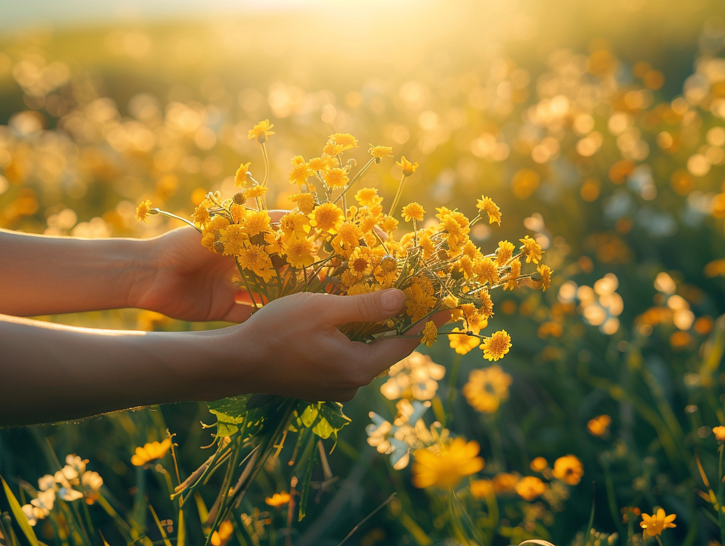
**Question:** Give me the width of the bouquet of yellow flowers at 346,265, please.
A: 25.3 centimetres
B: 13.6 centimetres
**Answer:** A: 25.3 centimetres

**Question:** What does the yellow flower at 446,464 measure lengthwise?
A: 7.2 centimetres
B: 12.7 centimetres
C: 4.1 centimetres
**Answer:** C: 4.1 centimetres

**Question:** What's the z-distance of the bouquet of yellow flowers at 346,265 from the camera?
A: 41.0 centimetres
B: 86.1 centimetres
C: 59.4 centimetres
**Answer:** C: 59.4 centimetres

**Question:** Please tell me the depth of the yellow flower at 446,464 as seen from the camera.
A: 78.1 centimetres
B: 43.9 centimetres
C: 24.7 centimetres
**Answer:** B: 43.9 centimetres

